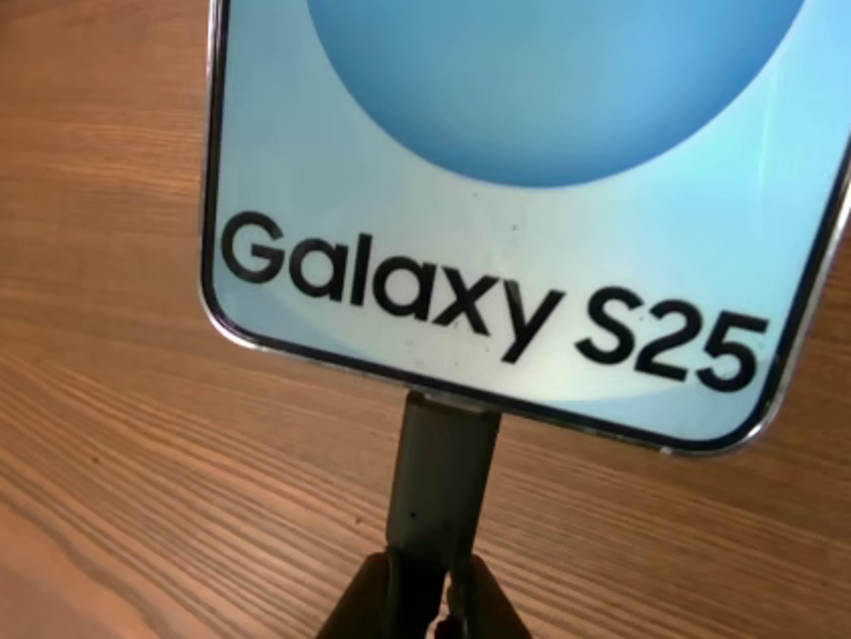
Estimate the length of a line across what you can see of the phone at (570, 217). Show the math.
Real size ≈ 6.8 cm
Edge pixels: (205, 217), (845, 217)
Apparent size = 845 - 205 = 640 px
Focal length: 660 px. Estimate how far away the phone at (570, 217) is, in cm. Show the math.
Distance from the camera = focal length × real size / apparent size = 660 × 6.8 / 640 = 7.0 cm
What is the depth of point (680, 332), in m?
0.068
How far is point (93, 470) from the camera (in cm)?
40.9
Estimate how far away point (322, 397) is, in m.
0.323
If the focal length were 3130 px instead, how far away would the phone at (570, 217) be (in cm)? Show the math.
Distance from the camera = focal length × real size / apparent size = 3130 × 6.8 / 640 = 33.3 cm
